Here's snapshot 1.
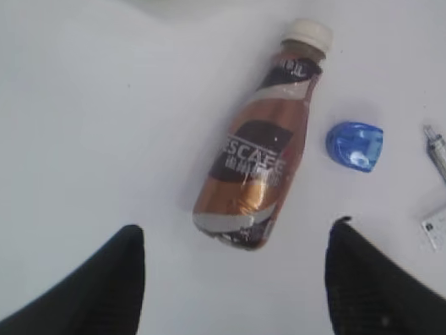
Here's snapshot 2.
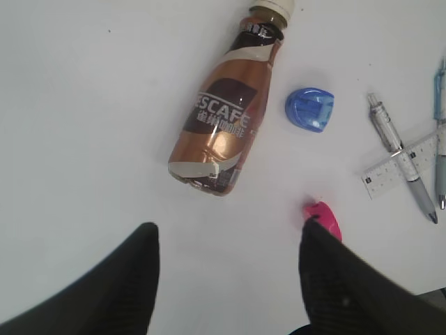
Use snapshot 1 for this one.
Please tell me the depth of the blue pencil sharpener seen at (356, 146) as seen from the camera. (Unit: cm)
Around 31.4 cm
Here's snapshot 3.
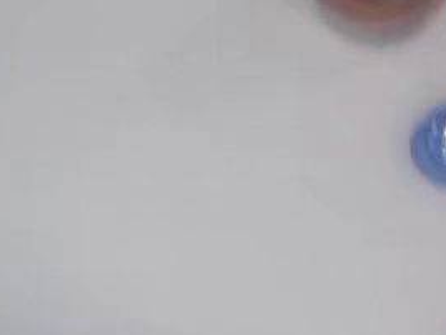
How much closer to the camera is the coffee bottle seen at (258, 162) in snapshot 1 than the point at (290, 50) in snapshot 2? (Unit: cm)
4.1 cm
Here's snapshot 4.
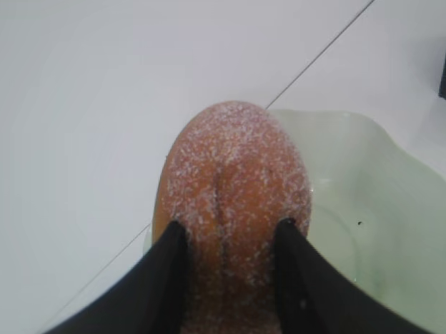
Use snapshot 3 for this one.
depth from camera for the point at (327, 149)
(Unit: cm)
Around 33.1 cm
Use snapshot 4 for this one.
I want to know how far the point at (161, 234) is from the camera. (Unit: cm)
Around 10.8 cm
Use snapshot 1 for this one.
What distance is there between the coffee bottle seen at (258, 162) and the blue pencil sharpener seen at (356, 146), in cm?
Around 9.0 cm
